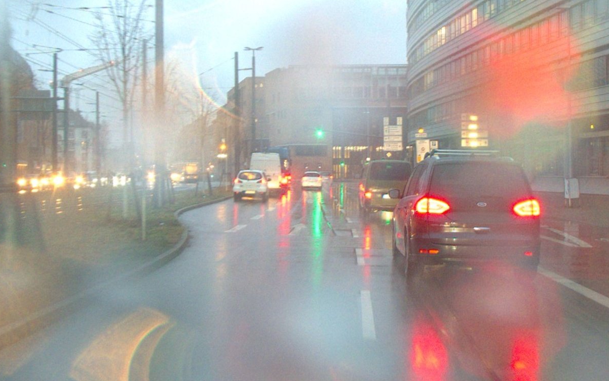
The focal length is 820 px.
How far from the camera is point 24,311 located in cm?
790

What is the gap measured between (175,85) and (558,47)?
31.0 m

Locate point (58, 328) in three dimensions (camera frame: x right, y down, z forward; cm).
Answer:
(-228, 122, 761)

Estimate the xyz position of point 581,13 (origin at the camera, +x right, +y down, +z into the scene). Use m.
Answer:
(18.10, -11.05, 53.72)

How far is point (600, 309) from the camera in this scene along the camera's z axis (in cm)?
1004

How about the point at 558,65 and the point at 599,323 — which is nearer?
the point at 599,323

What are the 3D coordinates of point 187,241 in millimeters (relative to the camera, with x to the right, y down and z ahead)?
(-2249, 931, 15793)

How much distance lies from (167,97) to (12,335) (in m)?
26.7

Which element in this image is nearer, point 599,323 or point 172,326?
point 172,326

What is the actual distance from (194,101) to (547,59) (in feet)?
81.8

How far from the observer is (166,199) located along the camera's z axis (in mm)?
29849

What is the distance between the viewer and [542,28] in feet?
179

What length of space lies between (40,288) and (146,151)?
6200mm

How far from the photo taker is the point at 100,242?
16.0 meters

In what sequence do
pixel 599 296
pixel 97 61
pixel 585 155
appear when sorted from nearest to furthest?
pixel 599 296, pixel 97 61, pixel 585 155

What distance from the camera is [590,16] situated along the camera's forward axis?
45874mm

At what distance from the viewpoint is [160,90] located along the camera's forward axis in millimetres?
29813

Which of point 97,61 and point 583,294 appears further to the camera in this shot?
point 97,61

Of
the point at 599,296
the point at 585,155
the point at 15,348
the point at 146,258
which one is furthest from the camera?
the point at 585,155

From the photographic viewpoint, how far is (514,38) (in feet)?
181

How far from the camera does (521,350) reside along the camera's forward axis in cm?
1065

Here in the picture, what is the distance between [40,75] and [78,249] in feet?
16.4

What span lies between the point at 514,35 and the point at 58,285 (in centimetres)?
4988
